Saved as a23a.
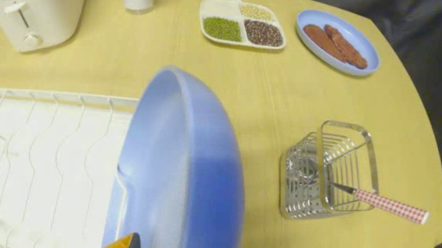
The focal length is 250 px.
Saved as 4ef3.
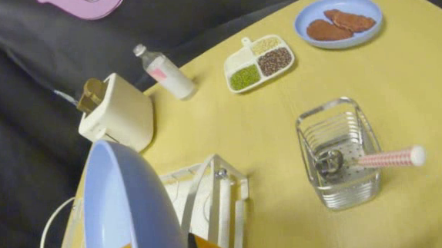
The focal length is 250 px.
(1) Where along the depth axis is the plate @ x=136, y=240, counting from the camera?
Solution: about 8.2cm
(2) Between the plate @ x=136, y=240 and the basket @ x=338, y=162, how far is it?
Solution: about 27.0cm
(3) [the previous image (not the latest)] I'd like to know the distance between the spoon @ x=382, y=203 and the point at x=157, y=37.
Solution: about 43.0cm
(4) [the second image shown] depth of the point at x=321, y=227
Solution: about 27.7cm
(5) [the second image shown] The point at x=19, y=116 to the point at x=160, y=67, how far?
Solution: about 67.7cm
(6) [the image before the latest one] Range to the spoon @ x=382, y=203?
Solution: about 19.7cm
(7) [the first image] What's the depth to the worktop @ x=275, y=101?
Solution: about 36.8cm
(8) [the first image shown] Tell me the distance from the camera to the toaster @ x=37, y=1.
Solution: about 27.1cm
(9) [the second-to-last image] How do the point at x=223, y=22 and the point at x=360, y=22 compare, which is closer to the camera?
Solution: the point at x=223, y=22
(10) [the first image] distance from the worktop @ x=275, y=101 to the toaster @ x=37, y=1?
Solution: about 41.3cm
